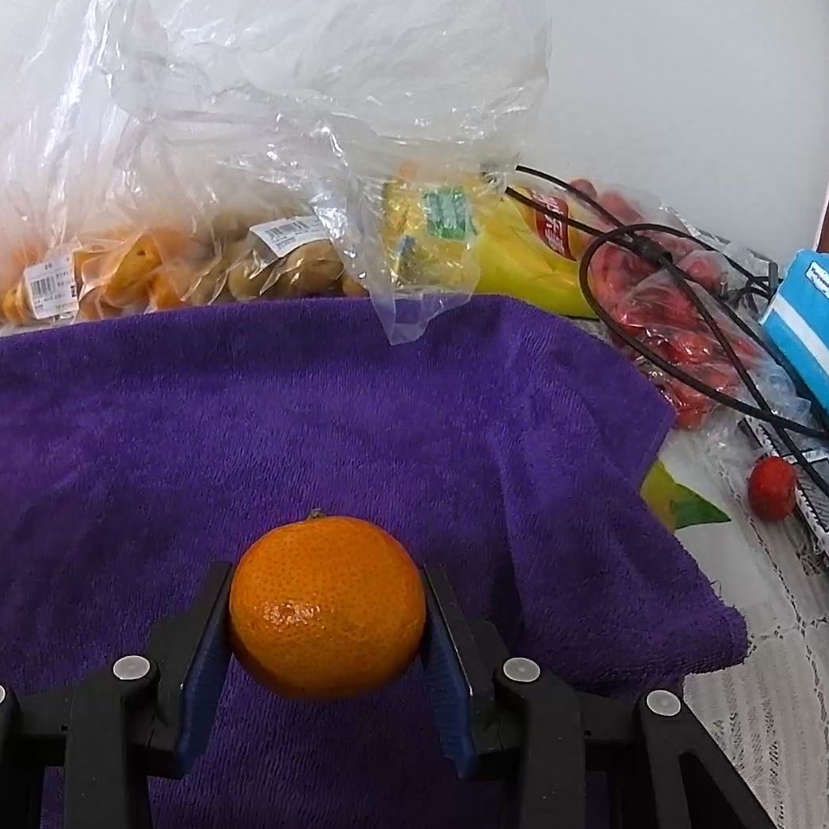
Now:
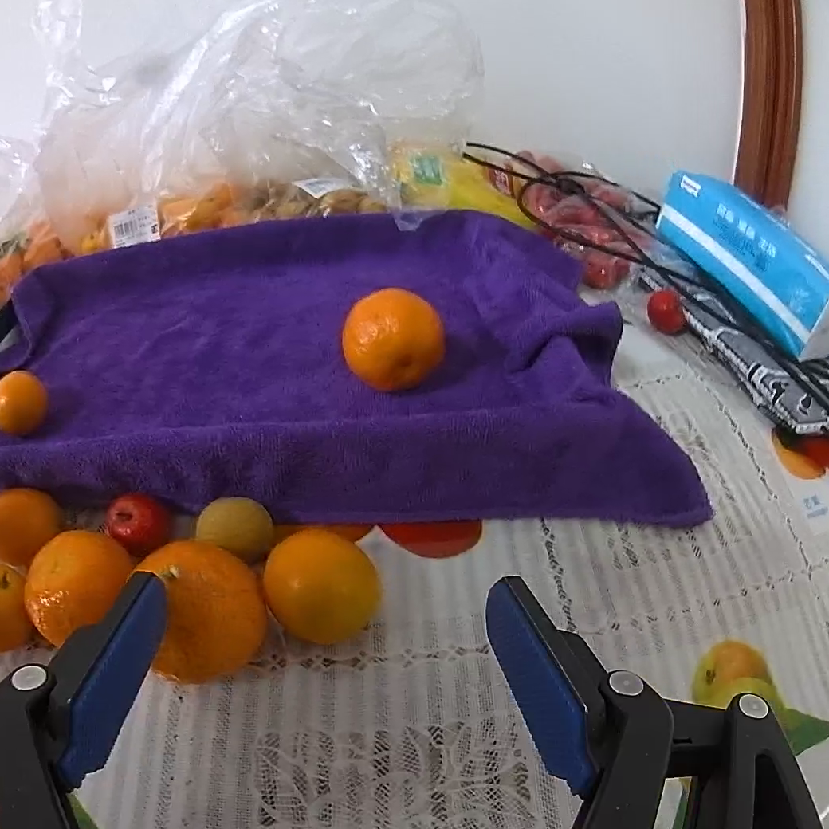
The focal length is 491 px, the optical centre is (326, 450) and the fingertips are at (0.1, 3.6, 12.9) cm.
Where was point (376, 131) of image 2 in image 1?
[344, 179]
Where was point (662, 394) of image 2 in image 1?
[750, 678]
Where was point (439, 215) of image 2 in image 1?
[457, 308]
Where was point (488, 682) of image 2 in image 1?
out of view
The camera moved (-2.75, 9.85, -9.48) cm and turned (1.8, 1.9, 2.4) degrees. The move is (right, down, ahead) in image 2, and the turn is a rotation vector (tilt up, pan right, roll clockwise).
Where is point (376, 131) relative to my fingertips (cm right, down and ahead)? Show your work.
In image 1: (344, 179)
Lens distortion: too large to triangulate
Depth ≈ 21.9 cm
Right of the camera ≈ 2.6 cm
Down from the camera ≈ -16.9 cm
From the fingertips = (right, down, depth) − fingertips = (2.6, -16.9, 21.9) − (0.1, 3.6, 12.9) = (2.5, -20.5, 9.0) cm
Would the fingertips close on that exact spot? no
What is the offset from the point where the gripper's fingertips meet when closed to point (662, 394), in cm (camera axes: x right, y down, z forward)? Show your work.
In image 1: (750, 678)
Lens distortion: too large to triangulate
Depth ≈ 20.3 cm
Right of the camera ≈ 16.8 cm
Down from the camera ≈ -2.8 cm
From the fingertips = (right, down, depth) − fingertips = (16.8, -2.8, 20.3) − (0.1, 3.6, 12.9) = (16.7, -6.4, 7.4) cm
Would the fingertips close on that exact spot? no
